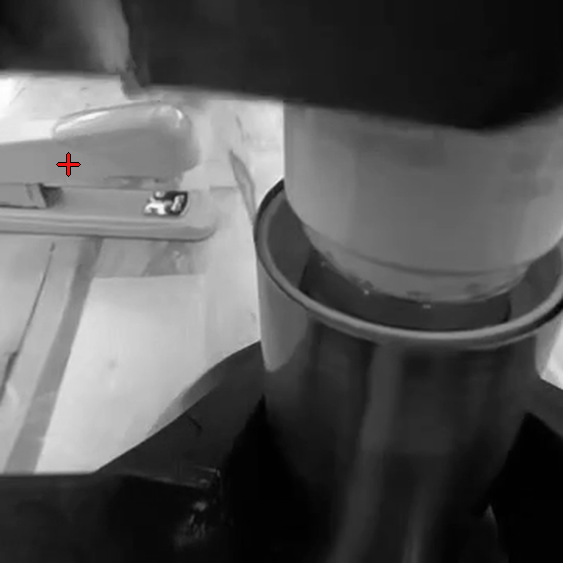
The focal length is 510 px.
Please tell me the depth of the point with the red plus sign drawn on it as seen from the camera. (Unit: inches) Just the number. 7.9
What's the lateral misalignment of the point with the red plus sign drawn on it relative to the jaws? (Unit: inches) left 4.6
